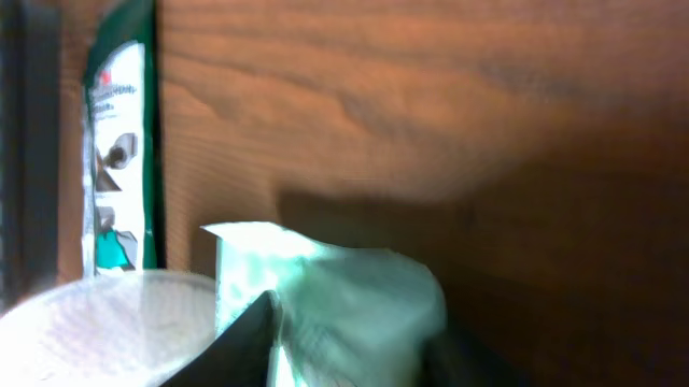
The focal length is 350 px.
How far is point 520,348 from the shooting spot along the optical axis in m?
0.081

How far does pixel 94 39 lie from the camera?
284 millimetres

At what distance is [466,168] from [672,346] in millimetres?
52

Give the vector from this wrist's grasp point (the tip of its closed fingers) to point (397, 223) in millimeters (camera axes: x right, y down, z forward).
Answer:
(17, -26, 7)

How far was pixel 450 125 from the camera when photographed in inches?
3.59

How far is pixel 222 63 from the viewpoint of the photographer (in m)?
0.161

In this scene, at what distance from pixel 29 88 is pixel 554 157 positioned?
1.517 feet

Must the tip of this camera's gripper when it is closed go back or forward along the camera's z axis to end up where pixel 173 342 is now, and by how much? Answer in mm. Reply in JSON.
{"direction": "forward", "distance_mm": 27}

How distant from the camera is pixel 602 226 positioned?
0.232ft

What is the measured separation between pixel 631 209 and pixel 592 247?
0.41 inches

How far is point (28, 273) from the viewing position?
37.3cm

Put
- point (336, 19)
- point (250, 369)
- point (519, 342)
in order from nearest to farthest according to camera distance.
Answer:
point (250, 369), point (519, 342), point (336, 19)

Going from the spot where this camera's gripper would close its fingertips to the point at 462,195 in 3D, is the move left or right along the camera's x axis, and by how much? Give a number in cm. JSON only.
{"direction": "right", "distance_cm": 3.1}

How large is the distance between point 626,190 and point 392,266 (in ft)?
0.176

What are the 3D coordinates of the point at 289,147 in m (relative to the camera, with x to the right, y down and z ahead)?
(-0.020, -0.017, 0.132)

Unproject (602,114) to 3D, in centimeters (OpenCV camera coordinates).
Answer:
(5.3, -1.6, 7.0)

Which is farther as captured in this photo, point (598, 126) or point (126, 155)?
point (126, 155)

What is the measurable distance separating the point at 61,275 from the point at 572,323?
47.5 cm

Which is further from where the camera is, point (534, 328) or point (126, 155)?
point (126, 155)

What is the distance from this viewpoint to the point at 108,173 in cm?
21.7

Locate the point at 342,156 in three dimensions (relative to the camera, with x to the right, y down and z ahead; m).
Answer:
(0.000, -0.012, 0.115)

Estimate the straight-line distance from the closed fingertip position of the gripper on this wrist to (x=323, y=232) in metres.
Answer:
0.034

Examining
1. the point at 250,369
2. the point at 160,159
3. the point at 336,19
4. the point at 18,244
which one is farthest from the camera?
the point at 18,244

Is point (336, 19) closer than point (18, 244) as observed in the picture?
Yes

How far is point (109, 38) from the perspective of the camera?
9.26 inches

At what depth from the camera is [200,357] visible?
0.204ft

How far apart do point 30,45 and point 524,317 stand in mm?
473
